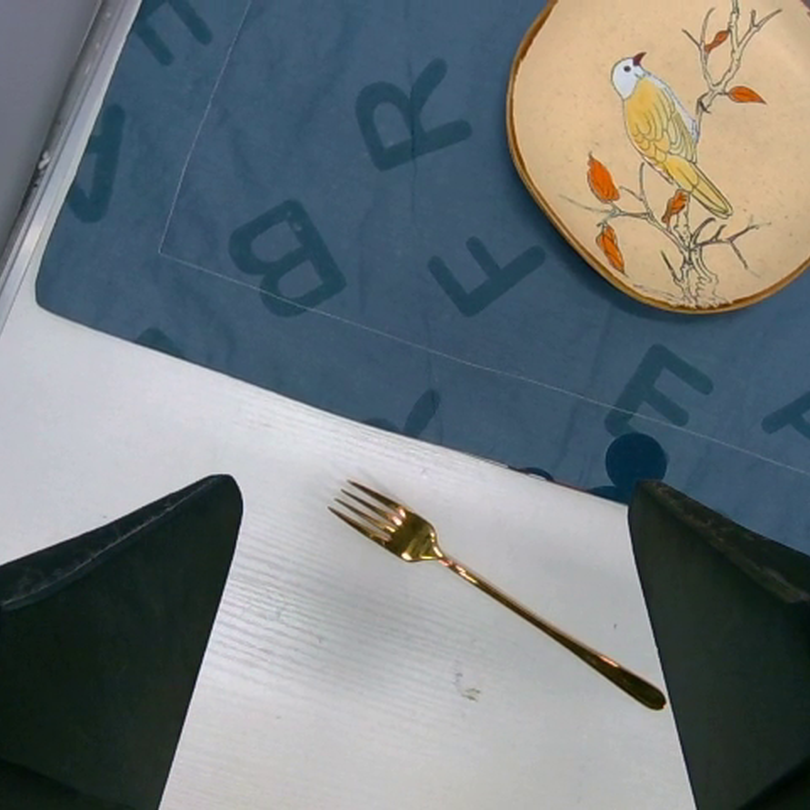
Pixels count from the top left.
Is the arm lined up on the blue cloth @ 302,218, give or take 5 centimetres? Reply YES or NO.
NO
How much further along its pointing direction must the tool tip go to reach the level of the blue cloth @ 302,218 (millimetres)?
215 millimetres
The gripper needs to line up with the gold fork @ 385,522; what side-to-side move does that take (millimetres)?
33 millimetres to the left
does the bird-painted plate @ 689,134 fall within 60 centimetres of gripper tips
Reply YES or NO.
YES
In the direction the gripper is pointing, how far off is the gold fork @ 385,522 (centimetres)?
9.3 centimetres
